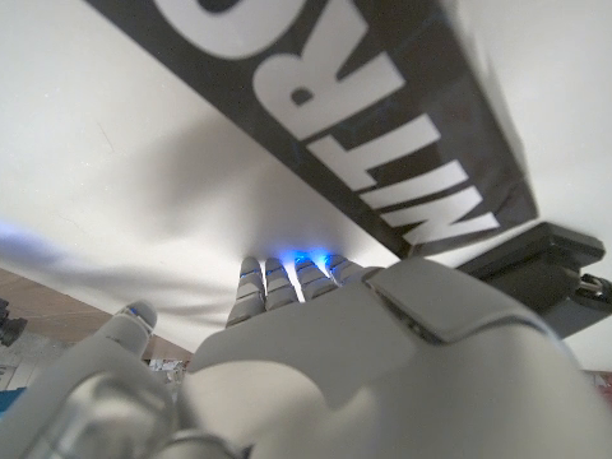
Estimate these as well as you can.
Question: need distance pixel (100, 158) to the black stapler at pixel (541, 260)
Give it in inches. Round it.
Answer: 9 in

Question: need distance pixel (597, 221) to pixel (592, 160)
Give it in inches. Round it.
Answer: 2 in

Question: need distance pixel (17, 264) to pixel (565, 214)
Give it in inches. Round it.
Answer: 19 in

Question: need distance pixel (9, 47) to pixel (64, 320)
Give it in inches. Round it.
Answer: 23 in

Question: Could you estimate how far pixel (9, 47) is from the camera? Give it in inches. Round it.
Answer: 4 in

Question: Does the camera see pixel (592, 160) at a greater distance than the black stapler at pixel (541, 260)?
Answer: No

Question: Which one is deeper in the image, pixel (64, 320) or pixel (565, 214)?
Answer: Pixel (64, 320)

